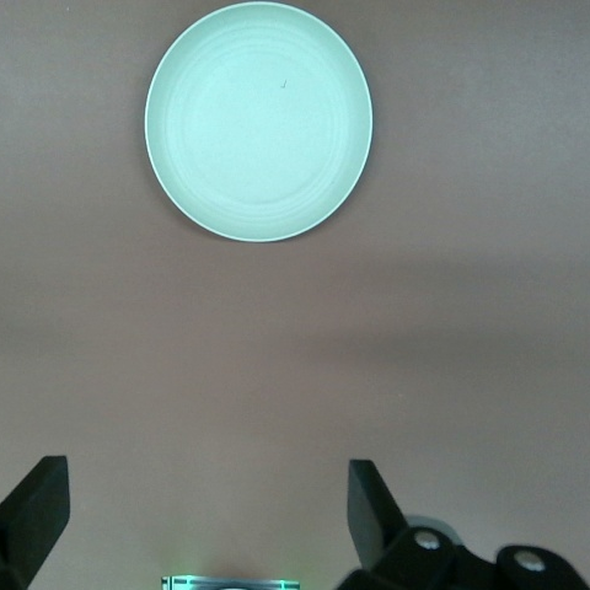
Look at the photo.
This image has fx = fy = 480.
- gripper advance to level with the green plate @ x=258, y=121: 349 millimetres
- TCP lateral offset to the green plate: right: 29 millimetres
